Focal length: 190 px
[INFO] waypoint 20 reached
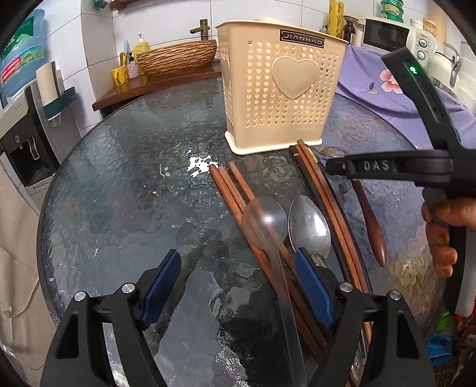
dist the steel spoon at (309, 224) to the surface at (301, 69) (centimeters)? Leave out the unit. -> 15.5
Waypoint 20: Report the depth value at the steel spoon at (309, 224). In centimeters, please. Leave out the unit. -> 13.3
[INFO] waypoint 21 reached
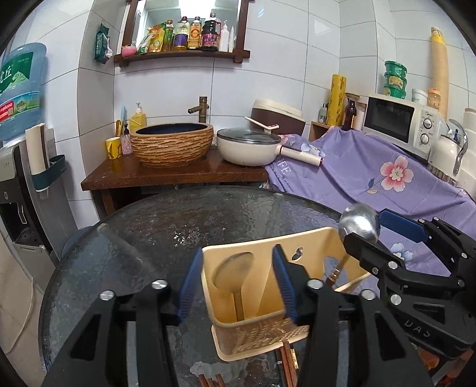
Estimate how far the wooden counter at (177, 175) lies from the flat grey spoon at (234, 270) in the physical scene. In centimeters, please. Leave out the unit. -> 56.3
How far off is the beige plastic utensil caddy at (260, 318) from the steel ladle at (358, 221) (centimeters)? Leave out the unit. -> 11.4
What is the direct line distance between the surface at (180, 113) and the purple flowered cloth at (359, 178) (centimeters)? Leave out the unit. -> 100.0
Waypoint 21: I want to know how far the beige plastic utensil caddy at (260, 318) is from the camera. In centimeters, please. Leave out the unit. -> 9.5
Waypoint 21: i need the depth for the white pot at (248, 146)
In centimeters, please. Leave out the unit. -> 69.5
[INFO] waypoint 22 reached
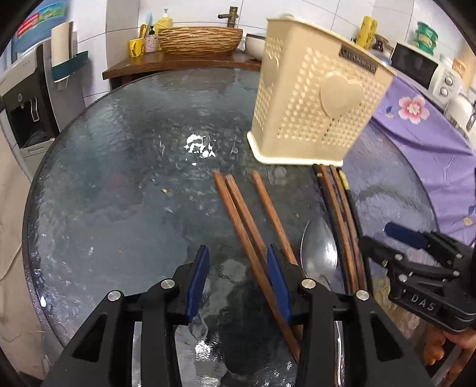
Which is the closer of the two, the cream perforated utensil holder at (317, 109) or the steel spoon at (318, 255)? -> steel spoon
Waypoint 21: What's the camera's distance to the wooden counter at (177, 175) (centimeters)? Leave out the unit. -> 66.3
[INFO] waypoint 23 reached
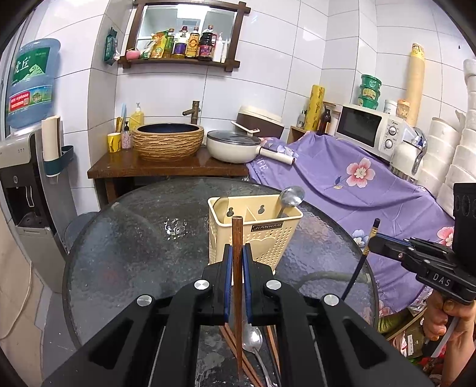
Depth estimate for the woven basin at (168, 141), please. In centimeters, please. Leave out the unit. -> 75.7
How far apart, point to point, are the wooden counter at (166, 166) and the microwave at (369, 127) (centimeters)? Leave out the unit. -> 107.8
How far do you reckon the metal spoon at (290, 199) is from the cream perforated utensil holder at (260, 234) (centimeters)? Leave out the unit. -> 9.0
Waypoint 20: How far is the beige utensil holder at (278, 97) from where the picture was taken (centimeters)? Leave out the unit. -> 17.8
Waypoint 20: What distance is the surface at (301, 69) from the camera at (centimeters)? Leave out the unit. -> 15.4
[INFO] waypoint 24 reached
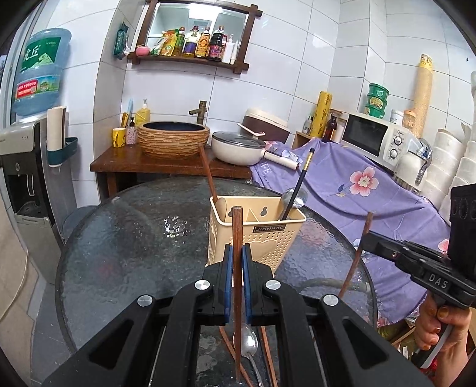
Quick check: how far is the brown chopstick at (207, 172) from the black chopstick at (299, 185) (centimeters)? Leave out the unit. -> 15.3
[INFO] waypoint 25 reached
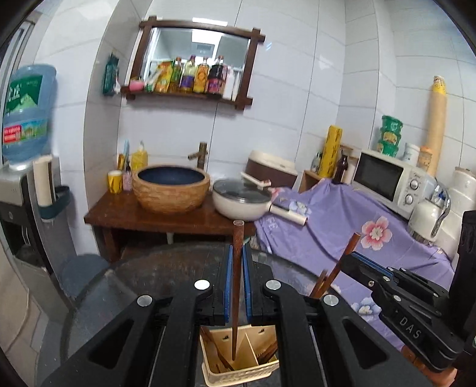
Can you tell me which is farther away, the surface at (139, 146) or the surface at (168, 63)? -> surface at (139, 146)
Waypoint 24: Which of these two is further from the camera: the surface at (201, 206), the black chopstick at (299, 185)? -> surface at (201, 206)
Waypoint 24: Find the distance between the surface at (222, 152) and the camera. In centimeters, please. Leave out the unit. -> 88.1
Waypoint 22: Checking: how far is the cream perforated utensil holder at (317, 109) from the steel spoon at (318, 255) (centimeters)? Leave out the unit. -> 13.4
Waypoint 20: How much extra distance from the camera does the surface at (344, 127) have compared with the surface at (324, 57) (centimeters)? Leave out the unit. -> 15.3
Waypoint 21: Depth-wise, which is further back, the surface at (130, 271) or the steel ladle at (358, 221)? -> surface at (130, 271)
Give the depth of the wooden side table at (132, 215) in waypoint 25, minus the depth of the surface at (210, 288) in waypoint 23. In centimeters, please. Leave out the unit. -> 64.4
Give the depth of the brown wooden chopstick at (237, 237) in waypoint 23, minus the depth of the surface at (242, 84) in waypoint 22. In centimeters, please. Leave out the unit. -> -28.3
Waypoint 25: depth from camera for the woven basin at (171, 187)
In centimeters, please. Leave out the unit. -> 70.8
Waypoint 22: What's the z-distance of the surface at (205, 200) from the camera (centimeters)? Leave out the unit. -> 16.5
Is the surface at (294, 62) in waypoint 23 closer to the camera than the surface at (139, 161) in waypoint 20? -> No.
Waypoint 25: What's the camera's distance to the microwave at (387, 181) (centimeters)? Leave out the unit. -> 72.0
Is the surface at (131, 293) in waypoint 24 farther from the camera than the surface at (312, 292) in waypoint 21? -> Yes.
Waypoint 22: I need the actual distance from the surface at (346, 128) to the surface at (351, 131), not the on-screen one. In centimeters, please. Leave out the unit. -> 1.0
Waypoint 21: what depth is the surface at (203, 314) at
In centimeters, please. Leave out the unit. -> 22.7
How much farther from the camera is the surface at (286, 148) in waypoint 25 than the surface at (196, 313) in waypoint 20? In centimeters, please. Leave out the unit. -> 111.5
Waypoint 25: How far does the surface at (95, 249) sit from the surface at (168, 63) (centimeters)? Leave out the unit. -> 107.1
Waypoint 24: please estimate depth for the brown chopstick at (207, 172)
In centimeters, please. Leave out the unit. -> 26.6
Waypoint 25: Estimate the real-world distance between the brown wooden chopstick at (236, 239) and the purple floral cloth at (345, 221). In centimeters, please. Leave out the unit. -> 91.1
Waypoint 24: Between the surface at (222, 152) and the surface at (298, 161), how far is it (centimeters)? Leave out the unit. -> 39.4
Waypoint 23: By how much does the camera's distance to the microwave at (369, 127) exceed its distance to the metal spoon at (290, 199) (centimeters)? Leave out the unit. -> 48.1
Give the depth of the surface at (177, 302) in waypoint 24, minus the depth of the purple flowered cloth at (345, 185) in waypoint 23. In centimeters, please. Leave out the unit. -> -75.4
